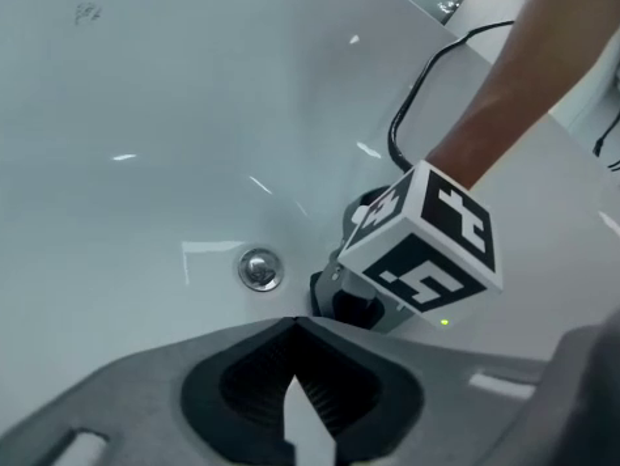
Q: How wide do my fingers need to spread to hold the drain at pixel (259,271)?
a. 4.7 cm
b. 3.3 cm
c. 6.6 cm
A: c
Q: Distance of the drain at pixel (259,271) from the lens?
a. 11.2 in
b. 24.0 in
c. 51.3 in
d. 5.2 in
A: a
